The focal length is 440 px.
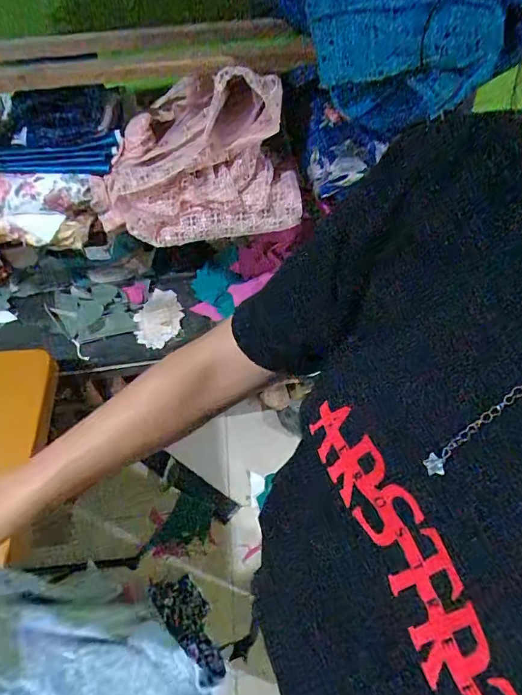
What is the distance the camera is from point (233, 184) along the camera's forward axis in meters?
0.688

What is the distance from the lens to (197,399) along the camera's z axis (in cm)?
38.0

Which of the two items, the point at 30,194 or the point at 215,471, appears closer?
the point at 30,194

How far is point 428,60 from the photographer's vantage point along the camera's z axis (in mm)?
515

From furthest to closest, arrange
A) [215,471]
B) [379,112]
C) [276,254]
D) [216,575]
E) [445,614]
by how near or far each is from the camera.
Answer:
[215,471] → [216,575] → [276,254] → [379,112] → [445,614]

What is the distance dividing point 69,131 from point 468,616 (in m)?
0.743

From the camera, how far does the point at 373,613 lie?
0.405m

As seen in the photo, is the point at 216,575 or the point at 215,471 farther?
the point at 215,471

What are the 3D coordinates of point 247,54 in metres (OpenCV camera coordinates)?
(-0.019, -0.401, 0.609)

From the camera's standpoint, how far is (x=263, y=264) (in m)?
1.024

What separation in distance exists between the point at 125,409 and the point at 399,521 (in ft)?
0.827

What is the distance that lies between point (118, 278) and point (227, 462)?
26.86 inches

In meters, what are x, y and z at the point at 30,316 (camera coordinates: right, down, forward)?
(-0.484, -0.065, 0.934)

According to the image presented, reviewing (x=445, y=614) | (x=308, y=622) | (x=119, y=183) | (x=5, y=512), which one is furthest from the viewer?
(x=119, y=183)

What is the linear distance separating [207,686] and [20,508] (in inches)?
37.12

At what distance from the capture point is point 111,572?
45.78 inches

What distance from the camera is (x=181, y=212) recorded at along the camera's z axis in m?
0.700

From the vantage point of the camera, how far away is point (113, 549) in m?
1.204

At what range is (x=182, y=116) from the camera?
67.9cm

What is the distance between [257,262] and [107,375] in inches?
16.27

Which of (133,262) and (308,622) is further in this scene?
(133,262)

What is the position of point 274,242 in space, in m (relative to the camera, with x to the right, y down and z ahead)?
(0.030, -0.240, 1.014)

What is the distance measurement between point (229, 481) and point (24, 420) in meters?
0.606
